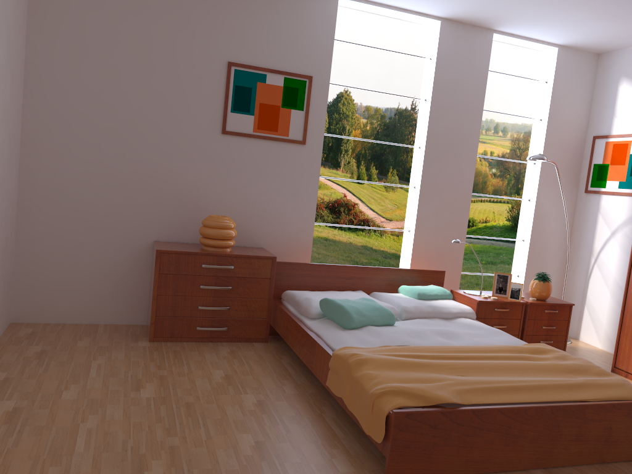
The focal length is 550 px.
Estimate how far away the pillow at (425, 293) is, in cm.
415.2
